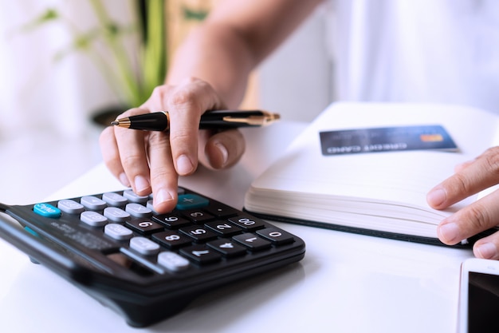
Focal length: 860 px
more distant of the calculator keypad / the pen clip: the pen clip
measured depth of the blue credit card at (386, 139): 23.3 inches
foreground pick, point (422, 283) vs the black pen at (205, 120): point (422, 283)
